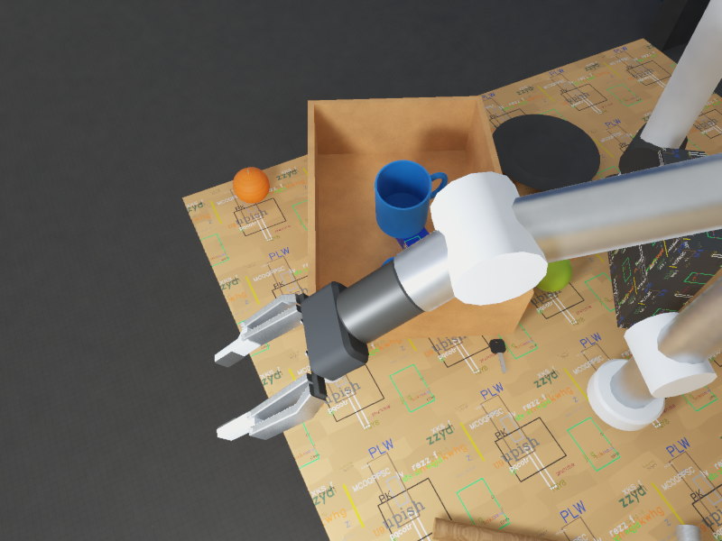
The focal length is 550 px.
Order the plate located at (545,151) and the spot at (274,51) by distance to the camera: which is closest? the plate located at (545,151)
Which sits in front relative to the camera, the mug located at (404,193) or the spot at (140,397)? the mug located at (404,193)
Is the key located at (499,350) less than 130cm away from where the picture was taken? yes
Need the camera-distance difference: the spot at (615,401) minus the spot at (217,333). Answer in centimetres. -83.7cm
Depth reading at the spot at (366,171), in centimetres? 100.9cm
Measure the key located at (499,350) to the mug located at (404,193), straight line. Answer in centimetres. 30.0cm
